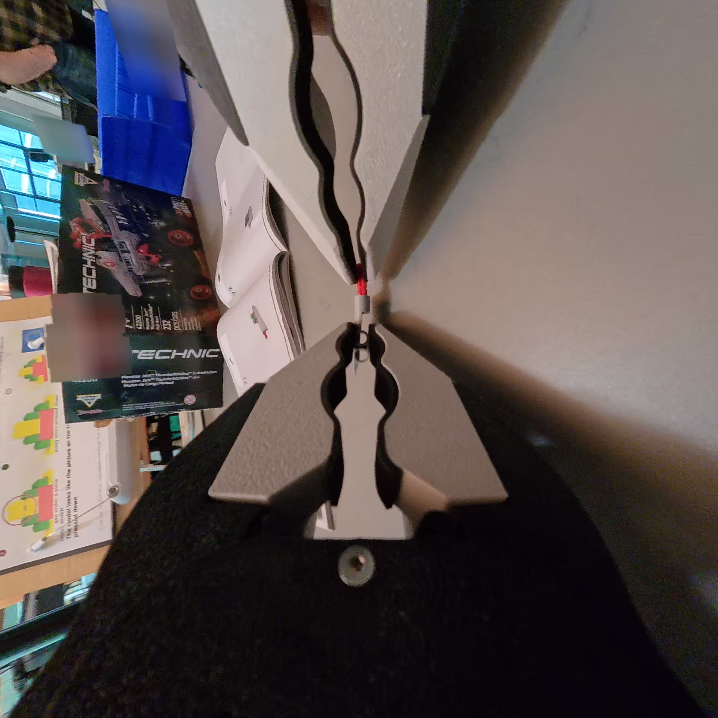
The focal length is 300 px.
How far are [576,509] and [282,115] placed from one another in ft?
0.44

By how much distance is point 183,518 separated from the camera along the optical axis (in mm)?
60

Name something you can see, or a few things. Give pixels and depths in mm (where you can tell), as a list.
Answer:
- blue bin [143, 116]
- grey table [563, 217]: 92 mm
- short light-grey sleeve [363, 304]: 140 mm

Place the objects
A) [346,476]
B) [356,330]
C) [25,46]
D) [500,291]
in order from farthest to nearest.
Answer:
[25,46] > [346,476] > [356,330] > [500,291]

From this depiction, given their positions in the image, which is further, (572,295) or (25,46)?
(25,46)

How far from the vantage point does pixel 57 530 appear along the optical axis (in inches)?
12.74

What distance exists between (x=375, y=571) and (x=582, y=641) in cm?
3.0

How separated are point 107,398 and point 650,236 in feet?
1.30

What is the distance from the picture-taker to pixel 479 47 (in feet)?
0.36

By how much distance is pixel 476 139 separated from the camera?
112 mm

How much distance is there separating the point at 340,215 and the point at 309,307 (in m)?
0.09

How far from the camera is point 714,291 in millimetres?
69

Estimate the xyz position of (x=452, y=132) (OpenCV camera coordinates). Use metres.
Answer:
(0.037, -0.090, 0.119)

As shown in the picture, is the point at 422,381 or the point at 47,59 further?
the point at 47,59

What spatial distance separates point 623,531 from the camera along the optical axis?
0.08 meters

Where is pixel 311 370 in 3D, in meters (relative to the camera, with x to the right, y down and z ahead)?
(-0.016, 0.004, 0.103)

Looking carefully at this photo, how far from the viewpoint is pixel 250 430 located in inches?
3.13

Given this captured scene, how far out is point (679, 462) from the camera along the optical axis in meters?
0.07
